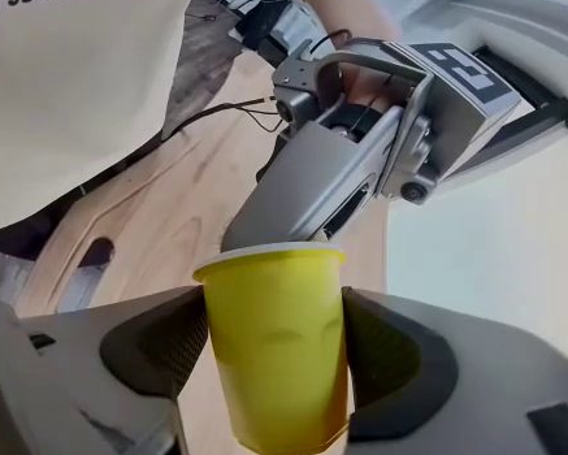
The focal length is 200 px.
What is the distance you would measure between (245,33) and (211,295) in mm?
2290

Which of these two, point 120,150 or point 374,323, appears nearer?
point 374,323

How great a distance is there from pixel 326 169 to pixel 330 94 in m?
0.070

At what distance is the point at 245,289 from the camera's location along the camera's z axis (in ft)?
0.270

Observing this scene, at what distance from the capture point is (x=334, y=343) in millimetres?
91

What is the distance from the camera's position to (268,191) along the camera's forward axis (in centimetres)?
7.5

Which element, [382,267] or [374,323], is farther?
[382,267]

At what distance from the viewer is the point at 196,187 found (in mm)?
274

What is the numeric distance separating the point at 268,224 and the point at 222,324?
0.055 metres

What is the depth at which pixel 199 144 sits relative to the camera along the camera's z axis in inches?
11.28

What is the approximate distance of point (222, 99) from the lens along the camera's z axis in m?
0.327

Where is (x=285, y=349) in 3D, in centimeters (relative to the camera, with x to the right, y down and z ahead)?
(0.1, 5.2, 7.9)

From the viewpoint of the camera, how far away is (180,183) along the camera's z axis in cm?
25.9

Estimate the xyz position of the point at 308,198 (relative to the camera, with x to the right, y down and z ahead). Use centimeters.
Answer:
(0.9, -1.0, 7.0)

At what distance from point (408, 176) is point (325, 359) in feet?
0.362

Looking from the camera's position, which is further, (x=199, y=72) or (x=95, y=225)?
(x=199, y=72)

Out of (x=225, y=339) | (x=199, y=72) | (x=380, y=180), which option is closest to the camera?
(x=225, y=339)

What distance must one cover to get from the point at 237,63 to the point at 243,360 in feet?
1.798

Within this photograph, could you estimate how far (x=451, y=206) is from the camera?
32.05 inches

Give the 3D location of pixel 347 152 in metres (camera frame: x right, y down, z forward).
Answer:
(0.024, -0.027, 0.068)

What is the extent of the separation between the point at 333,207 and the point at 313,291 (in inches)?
1.49

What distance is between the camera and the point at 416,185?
0.110 meters

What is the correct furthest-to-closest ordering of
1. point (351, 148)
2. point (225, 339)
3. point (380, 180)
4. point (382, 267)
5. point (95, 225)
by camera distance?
point (382, 267)
point (95, 225)
point (380, 180)
point (225, 339)
point (351, 148)
